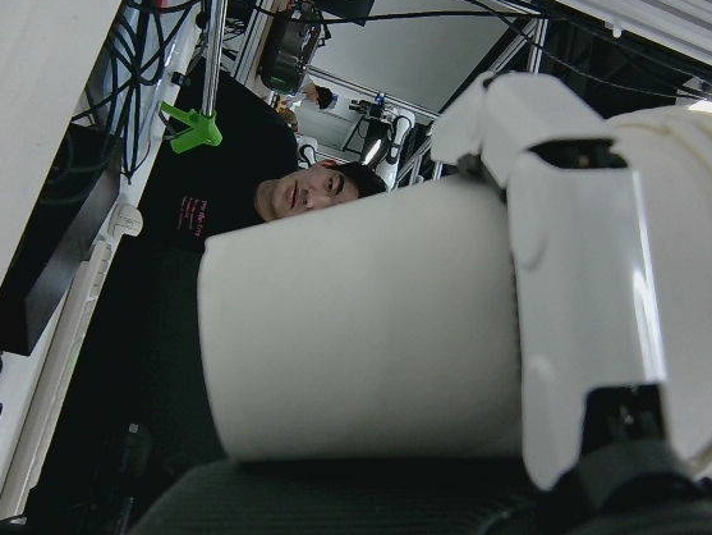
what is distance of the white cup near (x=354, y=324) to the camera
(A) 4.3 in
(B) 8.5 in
(A)
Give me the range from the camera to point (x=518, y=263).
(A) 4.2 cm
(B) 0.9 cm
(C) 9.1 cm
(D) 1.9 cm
(C)
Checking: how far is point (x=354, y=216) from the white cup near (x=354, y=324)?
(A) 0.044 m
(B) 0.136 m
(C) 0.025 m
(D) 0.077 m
(C)
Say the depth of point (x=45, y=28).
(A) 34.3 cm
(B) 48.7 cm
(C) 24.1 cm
(A)
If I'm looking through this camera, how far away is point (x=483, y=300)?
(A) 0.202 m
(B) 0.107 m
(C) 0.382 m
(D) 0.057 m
(B)
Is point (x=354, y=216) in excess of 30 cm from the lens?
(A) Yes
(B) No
(B)
